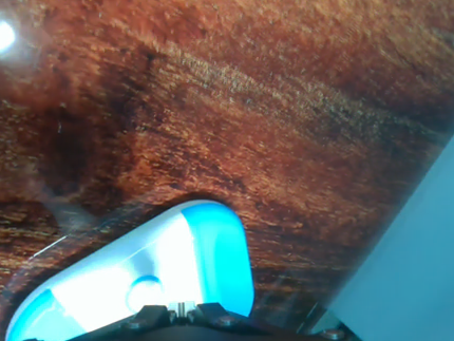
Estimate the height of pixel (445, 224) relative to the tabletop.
Around 2.2 cm.
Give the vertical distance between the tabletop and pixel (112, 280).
Around 2.6 cm.
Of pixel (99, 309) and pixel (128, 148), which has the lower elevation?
Pixel (128, 148).
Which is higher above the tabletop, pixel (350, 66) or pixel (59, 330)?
Pixel (59, 330).
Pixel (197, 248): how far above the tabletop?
Around 2.9 cm.
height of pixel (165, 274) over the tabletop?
Around 3.1 cm.
